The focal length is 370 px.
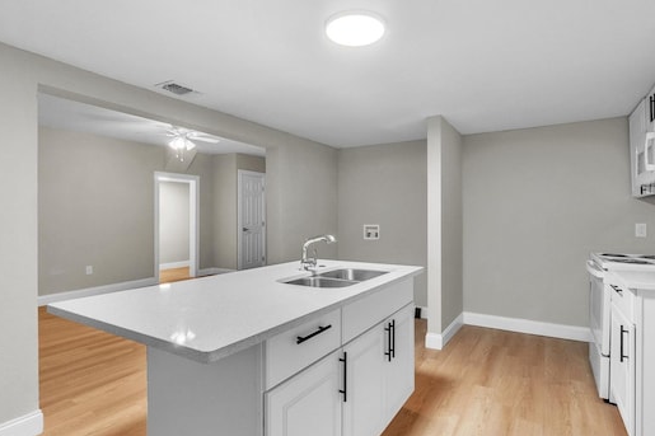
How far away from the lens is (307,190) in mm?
4747

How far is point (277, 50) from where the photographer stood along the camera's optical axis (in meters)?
2.26

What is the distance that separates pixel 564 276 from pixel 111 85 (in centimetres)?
448

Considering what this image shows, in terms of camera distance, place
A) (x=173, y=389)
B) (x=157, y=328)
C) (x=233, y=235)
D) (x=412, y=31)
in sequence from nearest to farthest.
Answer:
(x=157, y=328)
(x=173, y=389)
(x=412, y=31)
(x=233, y=235)

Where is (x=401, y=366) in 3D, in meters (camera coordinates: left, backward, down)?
(-0.47, -2.31, 0.93)

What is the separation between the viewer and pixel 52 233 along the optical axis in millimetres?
5227

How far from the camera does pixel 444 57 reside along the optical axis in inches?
91.7

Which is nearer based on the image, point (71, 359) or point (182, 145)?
point (71, 359)

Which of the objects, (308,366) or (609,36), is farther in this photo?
(609,36)

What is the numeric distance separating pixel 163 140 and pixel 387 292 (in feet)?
16.9

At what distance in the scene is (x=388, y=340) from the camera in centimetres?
211

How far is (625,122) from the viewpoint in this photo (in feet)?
11.8

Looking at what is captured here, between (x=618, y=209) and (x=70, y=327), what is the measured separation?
19.4 ft

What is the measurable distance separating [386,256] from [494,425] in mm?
2861

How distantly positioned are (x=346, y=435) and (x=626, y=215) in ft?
11.7

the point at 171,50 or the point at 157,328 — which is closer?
the point at 157,328

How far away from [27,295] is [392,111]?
3073 millimetres

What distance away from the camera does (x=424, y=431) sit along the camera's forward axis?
2184mm

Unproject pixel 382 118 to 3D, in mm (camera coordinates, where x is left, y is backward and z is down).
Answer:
(-565, -3801, -1015)

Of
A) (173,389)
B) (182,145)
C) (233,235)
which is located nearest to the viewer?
(173,389)

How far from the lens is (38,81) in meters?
2.33

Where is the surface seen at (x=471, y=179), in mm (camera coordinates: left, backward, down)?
(-1706, -4357, -452)

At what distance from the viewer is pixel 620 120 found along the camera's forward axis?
3604 millimetres
